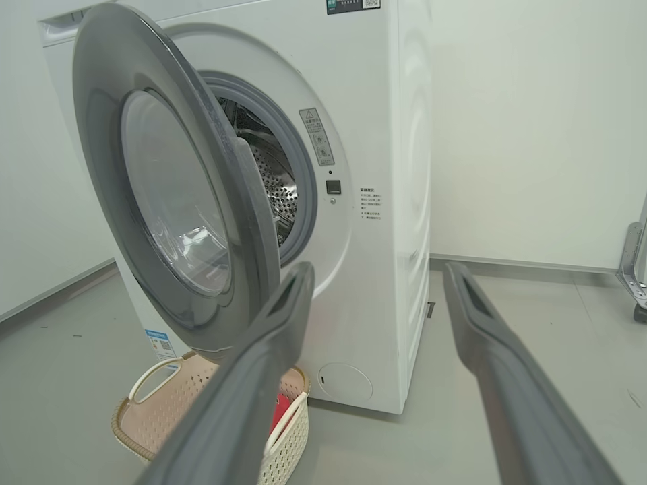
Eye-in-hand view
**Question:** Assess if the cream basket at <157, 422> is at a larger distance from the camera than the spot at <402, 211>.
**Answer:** yes

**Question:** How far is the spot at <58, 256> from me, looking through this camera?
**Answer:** 1123 millimeters

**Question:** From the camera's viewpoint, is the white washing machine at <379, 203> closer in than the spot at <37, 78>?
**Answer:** yes

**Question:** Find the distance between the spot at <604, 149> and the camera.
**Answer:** 682 millimeters

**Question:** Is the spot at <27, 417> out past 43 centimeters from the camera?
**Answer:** yes

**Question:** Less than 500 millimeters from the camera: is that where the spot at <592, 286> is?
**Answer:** no

